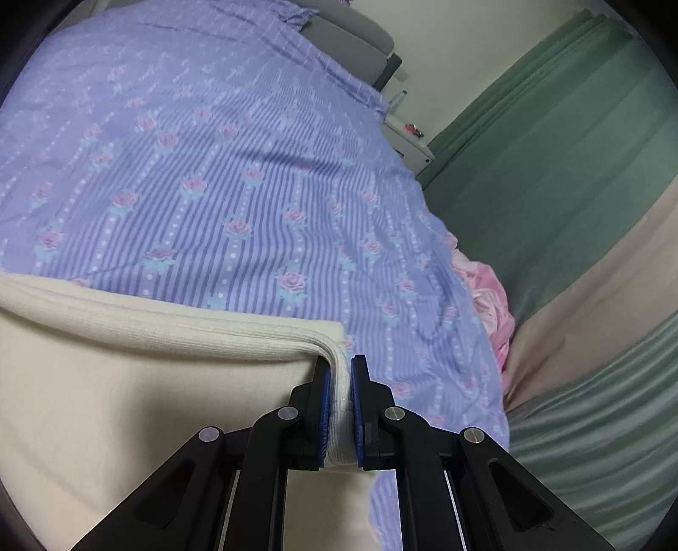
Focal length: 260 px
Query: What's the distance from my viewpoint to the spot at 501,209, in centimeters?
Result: It's 99.6 cm away.
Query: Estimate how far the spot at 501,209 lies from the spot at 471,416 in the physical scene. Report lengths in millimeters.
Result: Looks like 1077 mm.
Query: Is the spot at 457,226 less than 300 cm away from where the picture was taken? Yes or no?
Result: Yes.
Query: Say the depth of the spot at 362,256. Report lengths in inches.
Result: Depth: 10.7 in.
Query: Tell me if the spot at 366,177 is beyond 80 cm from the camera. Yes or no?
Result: No.
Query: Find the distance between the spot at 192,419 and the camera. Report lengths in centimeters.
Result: I'd estimate 9.9 cm.
